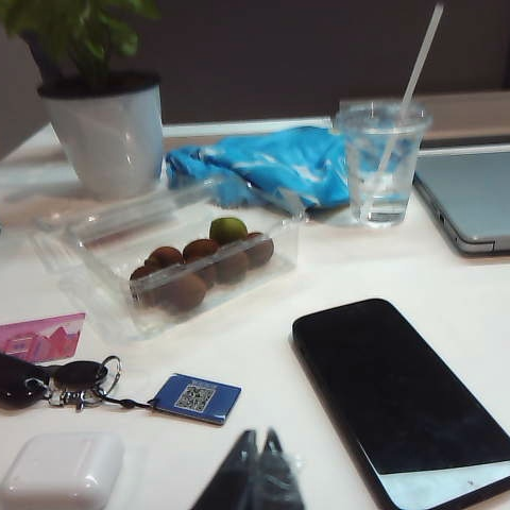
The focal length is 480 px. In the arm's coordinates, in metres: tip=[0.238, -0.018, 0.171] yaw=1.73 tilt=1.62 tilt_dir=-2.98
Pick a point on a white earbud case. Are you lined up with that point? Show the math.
White earbud case: at (62, 470)
Where the gripper would land if lowered vertically: below the picture
Error right in the picture ~ -0.122 m
Error up in the picture ~ 0.101 m
Picture right, in the arm's axes = (cos(yaw), sin(yaw)) = (cos(1.73), sin(1.73)) = (-0.159, 0.987)
Picture up, in the arm's axes = (-sin(yaw), cos(yaw)) = (-0.987, -0.159)
Move = error right * picture right + error up * picture up = -0.122 * (-0.159, 0.987) + 0.101 * (-0.987, -0.159) = (-0.080, -0.136) m
Goal = tip + move = (0.238, -0.018) + (-0.080, -0.136) = (0.158, -0.154) m
Length of the move = sqrt((-0.080)**2 + (-0.136)**2) = 0.158 m
Lined up (within 0.02 m)? 0.158 >= 0.02, so no
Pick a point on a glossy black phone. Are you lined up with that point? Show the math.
Glossy black phone: at (404, 398)
Where the gripper would land if lowered vertically: below the picture
Error right in the picture ~ 0.059 m
Error up in the picture ~ 0.155 m
Picture right, in the arm's axes = (cos(yaw), sin(yaw)) = (cos(1.73), sin(1.73)) = (-0.159, 0.987)
Picture up, in the arm's axes = (-sin(yaw), cos(yaw)) = (-0.987, -0.159)
Move = error right * picture right + error up * picture up = 0.059 * (-0.159, 0.987) + 0.155 * (-0.987, -0.159) = (-0.162, 0.034) m
Goal = tip + move = (0.238, -0.018) + (-0.162, 0.034) = (0.076, 0.016) m
Length of the move = sqrt((-0.162)**2 + 0.034**2) = 0.166 m
Lined up (within 0.02 m)? 0.166 >= 0.02, so no
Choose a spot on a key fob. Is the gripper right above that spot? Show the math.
Key fob: at (5, 378)
Where the gripper would land if lowered vertically: below the picture
Error right in the picture ~ -0.193 m
Error up in the picture ~ 0.173 m
Picture right, in the arm's axes = (cos(yaw), sin(yaw)) = (cos(1.73), sin(1.73)) = (-0.159, 0.987)
Picture up, in the arm's axes = (-sin(yaw), cos(yaw)) = (-0.987, -0.159)
Move = error right * picture right + error up * picture up = -0.193 * (-0.159, 0.987) + 0.173 * (-0.987, -0.159) = (-0.140, -0.218) m
Goal = tip + move = (0.238, -0.018) + (-0.140, -0.218) = (0.098, -0.236) m
Length of the move = sqrt((-0.140)**2 + (-0.218)**2) = 0.259 m
Lined up (within 0.02 m)? 0.259 >= 0.02, so no
